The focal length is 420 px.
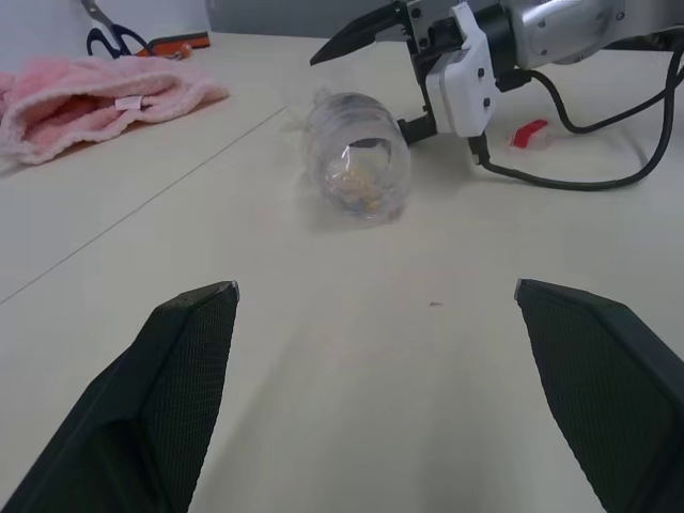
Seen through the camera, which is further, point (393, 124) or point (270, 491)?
point (393, 124)

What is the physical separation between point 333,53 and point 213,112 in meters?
0.19

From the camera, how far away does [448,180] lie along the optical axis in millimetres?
303

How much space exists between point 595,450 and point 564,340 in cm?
2.0

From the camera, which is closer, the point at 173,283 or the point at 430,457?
the point at 430,457

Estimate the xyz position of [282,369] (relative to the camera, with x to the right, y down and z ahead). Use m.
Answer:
(-0.027, 0.049, 0.188)

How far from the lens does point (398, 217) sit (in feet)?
0.89

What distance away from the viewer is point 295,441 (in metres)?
0.16

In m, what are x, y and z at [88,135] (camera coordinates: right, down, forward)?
(-0.238, -0.116, 0.389)

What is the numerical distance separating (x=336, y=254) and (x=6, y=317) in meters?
0.18

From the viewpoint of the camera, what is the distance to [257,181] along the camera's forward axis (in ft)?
1.06

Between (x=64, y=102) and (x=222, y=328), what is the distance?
430 mm

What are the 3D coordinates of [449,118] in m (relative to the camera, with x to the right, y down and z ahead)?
(0.063, -0.085, 0.251)

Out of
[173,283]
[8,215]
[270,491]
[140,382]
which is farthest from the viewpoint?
[8,215]

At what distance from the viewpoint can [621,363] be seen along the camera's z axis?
0.07 metres

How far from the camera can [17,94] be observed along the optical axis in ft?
1.30

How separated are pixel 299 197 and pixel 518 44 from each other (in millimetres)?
170

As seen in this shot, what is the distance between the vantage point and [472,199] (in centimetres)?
28.2

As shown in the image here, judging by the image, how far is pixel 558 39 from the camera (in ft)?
0.83

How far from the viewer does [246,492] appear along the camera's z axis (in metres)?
0.15

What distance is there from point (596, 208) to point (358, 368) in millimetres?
190

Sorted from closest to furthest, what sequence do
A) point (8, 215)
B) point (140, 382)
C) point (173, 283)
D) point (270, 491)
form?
point (140, 382), point (270, 491), point (173, 283), point (8, 215)

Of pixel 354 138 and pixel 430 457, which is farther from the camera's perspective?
pixel 354 138
